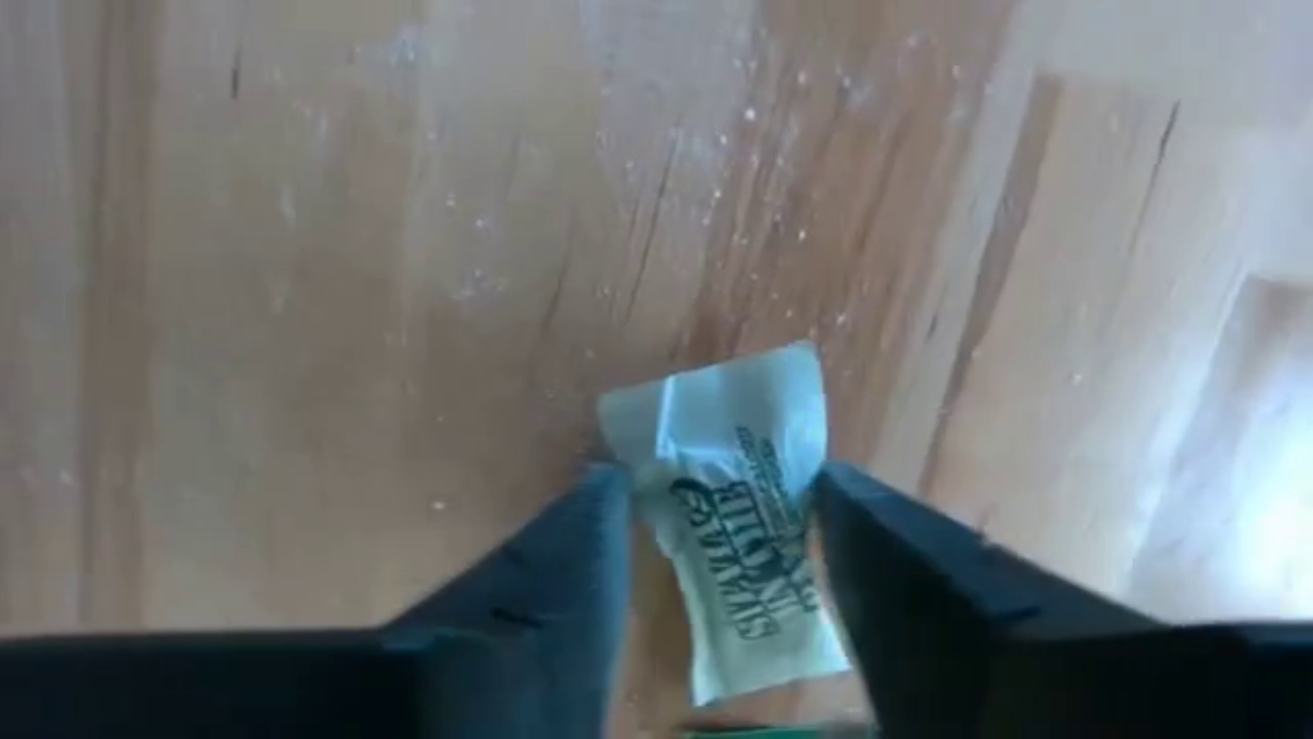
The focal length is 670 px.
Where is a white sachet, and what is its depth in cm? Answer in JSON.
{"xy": [712, 432], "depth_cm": 9.4}
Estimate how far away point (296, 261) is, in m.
0.092
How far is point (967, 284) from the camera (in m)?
0.104
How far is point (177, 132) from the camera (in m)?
0.086
